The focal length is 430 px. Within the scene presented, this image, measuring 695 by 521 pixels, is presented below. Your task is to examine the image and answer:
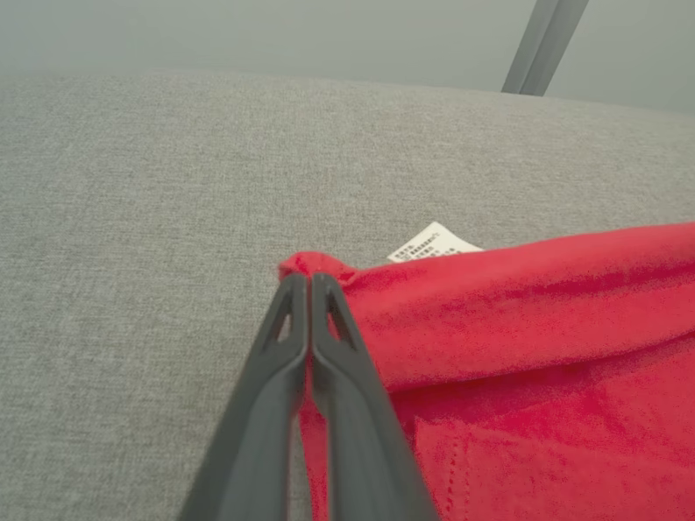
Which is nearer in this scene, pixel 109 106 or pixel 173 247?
pixel 173 247

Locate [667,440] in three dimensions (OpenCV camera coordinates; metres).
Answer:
(0.110, 0.062, 0.156)

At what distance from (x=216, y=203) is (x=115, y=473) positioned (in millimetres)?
127

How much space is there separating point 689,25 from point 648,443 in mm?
726

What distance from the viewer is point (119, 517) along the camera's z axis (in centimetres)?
11.2

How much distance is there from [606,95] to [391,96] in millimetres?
548

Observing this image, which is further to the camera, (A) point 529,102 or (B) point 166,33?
(B) point 166,33

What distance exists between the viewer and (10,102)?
0.867ft

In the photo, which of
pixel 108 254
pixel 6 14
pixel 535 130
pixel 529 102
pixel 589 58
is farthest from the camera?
pixel 589 58

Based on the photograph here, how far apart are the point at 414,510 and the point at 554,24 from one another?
720mm

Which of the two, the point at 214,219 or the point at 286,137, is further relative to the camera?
the point at 286,137

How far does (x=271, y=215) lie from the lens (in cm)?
20.4

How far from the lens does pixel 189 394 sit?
139 millimetres

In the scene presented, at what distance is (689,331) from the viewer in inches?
7.25

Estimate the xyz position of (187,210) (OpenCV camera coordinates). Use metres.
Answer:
(-0.077, -0.025, 0.200)

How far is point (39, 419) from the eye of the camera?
0.12 metres

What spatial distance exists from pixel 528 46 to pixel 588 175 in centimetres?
46.2

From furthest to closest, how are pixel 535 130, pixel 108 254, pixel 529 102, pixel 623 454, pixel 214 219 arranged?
pixel 529 102
pixel 535 130
pixel 214 219
pixel 108 254
pixel 623 454

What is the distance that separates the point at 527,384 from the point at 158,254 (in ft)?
0.51

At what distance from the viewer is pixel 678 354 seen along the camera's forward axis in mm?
184

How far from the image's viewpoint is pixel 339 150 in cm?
25.3

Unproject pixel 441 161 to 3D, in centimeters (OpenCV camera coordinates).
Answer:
(5.5, -5.8, 25.8)

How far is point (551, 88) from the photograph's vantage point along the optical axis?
0.69m
